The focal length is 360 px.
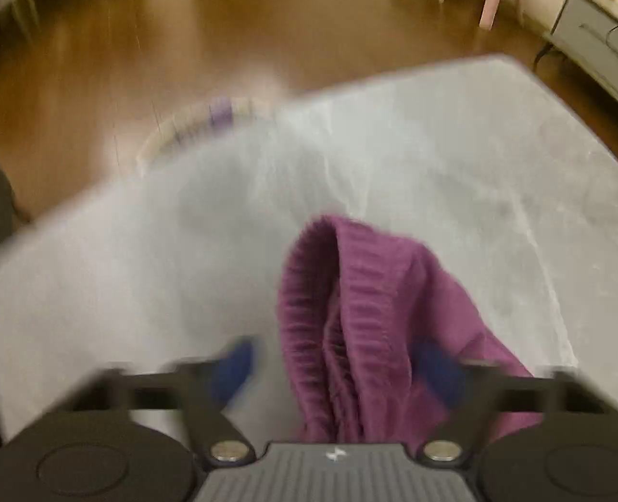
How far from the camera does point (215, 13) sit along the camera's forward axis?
1.764 m

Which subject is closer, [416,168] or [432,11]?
[416,168]

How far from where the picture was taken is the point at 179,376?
84 millimetres

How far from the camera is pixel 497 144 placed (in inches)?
13.37

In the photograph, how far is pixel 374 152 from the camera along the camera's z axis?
1.121 ft

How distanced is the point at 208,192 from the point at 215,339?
156 mm

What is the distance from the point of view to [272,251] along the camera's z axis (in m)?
0.288

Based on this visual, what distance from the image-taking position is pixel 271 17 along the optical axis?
5.500ft

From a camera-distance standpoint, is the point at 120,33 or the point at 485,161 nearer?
the point at 485,161

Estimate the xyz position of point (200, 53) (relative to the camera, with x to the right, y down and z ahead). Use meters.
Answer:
(-0.553, -0.976, 1.521)

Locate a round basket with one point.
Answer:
(200, 123)

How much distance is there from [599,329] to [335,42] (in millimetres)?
1689

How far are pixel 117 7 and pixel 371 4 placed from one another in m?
1.908

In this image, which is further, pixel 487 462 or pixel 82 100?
pixel 82 100

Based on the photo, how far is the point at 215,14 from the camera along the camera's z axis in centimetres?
175.7

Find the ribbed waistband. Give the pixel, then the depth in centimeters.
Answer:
[354,320], 13.7 centimeters

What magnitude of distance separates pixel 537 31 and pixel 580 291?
6.783 feet

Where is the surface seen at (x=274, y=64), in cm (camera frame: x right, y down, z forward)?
(-16.7, -82.8, 143.5)

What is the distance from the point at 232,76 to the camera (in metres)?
1.405
